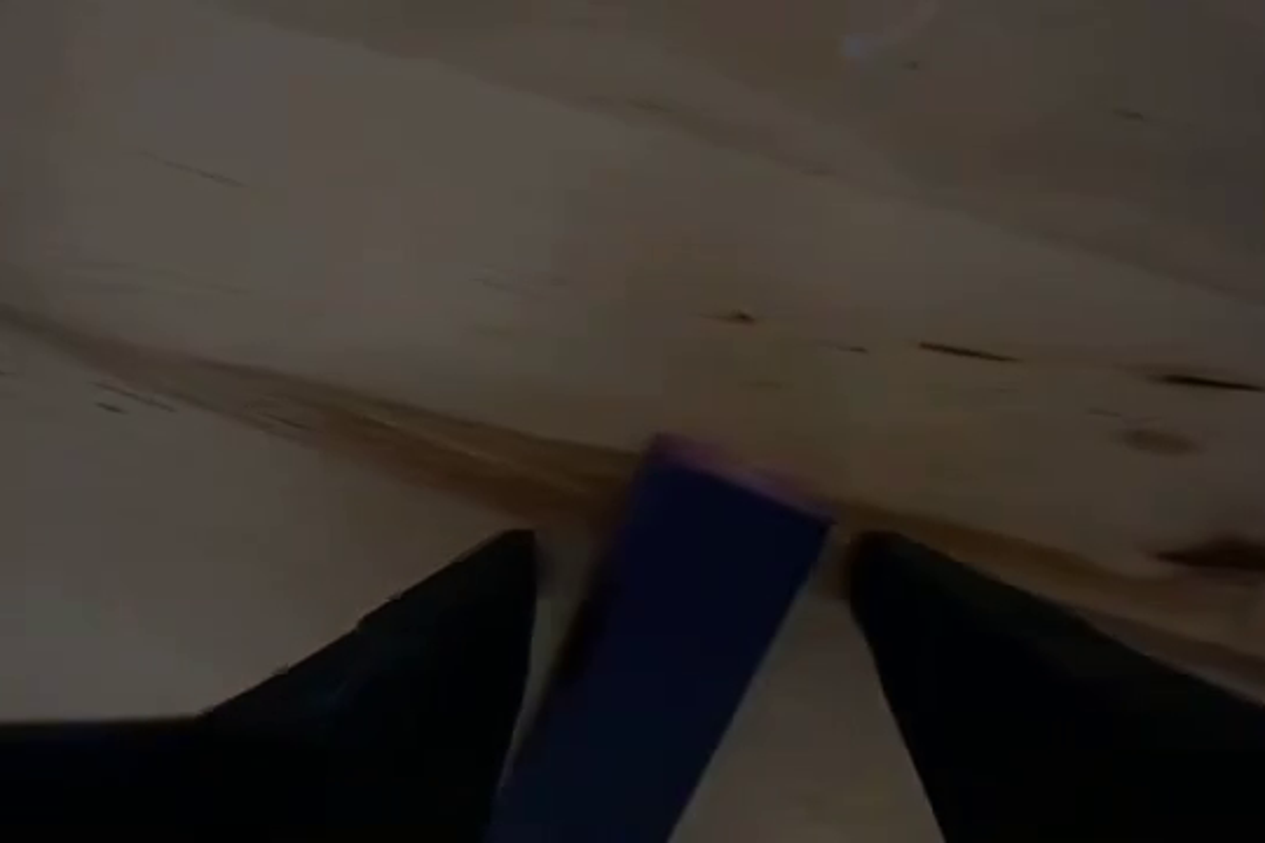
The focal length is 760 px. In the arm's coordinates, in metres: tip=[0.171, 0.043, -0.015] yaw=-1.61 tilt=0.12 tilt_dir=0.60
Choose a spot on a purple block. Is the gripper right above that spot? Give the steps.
Purple block: pixel (682, 621)
Where the gripper would land: (705, 554)
Error right in the picture ~ -0.003 m
Error up in the picture ~ -0.002 m
Picture right, in the arm's axes = (cos(yaw), sin(yaw)) = (cos(-1.61), sin(-1.61)) = (-0.039, -0.999)
Picture up, in the arm's axes = (-sin(yaw), cos(yaw)) = (0.999, -0.039)
Move = error right * picture right + error up * picture up = -0.003 * (-0.039, -0.999) + (-0.002) * (0.999, -0.039) = (-0.002, 0.003) m
Target = tip + move = (0.171, 0.043) + (-0.002, 0.003) = (0.169, 0.046) m
Distance to move = sqrt((-0.002)**2 + 0.003**2) = 0.004 m
Lined up (within 0.02 m)? 0.004 < 0.02, so yes
